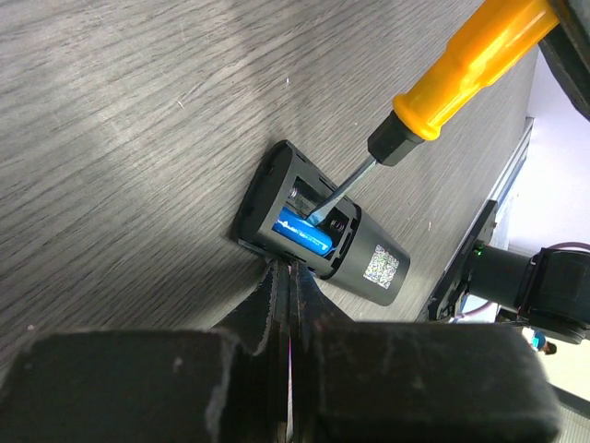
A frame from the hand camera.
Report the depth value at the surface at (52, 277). 85 mm.
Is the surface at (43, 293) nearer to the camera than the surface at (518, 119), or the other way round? The surface at (43, 293).
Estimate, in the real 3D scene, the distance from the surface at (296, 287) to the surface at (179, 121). Straight line: 58 mm.
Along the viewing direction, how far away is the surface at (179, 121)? I'd estimate 101 mm.
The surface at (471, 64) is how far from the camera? Its depth is about 100 mm.
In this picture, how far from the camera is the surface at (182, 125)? It's 102 mm away.
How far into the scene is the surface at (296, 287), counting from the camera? It's about 109 mm away.
